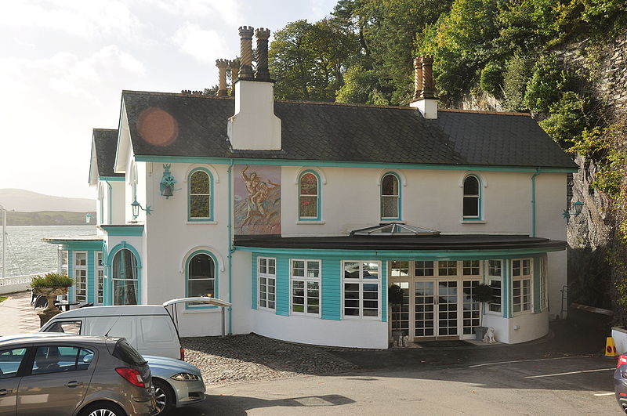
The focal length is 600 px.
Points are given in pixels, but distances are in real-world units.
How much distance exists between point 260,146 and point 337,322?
675cm

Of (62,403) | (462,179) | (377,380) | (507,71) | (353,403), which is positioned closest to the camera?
(62,403)

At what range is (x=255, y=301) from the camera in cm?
2066

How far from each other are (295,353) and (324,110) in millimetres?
10540

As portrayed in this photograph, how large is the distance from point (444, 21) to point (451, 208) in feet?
79.0

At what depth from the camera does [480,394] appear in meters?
12.8

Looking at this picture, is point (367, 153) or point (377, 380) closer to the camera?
point (377, 380)

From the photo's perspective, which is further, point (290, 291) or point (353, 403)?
point (290, 291)

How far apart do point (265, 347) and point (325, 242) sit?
12.3ft

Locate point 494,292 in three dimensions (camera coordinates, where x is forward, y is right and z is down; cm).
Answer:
(1994, 599, 279)

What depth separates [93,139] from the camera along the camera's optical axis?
2978 cm

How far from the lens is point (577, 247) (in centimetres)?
3114

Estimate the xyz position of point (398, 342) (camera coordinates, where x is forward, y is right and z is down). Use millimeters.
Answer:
(18844, 2651, 4203)

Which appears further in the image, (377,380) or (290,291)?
(290,291)

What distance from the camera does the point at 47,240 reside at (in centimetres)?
2700

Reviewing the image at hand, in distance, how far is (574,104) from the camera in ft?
100

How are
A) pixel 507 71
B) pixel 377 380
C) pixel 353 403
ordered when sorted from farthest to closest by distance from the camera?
1. pixel 507 71
2. pixel 377 380
3. pixel 353 403

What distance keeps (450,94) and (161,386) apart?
35034mm

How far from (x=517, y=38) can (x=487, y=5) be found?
349 centimetres

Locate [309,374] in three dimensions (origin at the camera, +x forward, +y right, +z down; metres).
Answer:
(15.35, -0.09, 4.24)

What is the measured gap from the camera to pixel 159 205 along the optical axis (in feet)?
65.9

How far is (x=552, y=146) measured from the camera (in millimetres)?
24938

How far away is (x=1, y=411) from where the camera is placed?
8477mm
